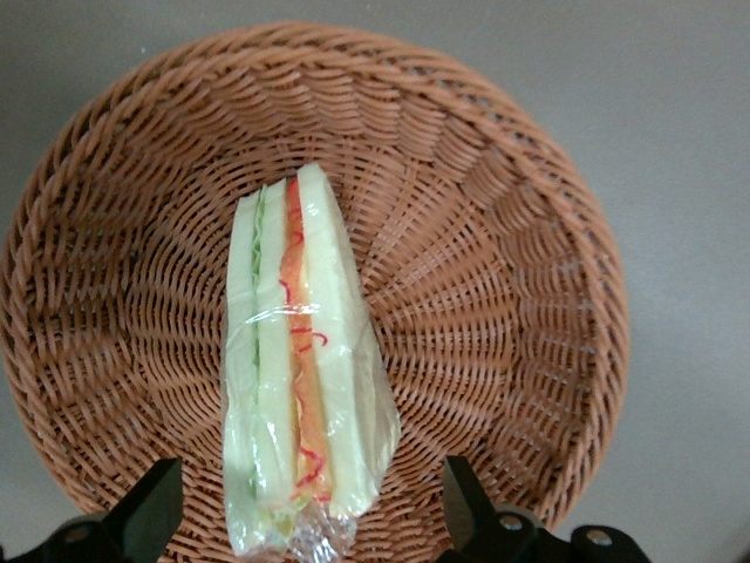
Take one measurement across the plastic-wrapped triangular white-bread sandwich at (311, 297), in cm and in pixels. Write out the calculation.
Physical span ≈ 14.5 cm
Endpoints: (311, 164), (311, 529)
Span in the image = 529 - 164 = 365 px
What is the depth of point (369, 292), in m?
0.239
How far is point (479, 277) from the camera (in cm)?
23.7
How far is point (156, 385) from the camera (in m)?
0.261
